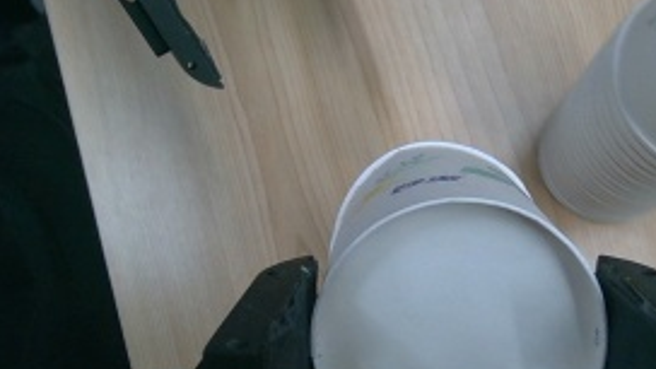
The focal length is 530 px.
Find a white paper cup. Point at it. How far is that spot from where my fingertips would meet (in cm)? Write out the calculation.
Where the fingertips would meet: at (450, 295), depth ≈ 11.2 cm
White paper cup: at (457, 343), depth ≈ 9.0 cm
Forward = object depth - fingertip depth = 9.0 - 11.2 = -2.2 cm
Right of the fingertips ≈ -0.1 cm
Down from the fingertips ≈ 0.7 cm
Total distance = sqrt(forward^2 + right^2 + down^2) = sqrt((-2.2)^2 + (-0.1)^2 + 0.7^2) = 2.3 cm
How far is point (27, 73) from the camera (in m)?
0.37
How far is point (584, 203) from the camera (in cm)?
25.1
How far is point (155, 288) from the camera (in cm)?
27.0
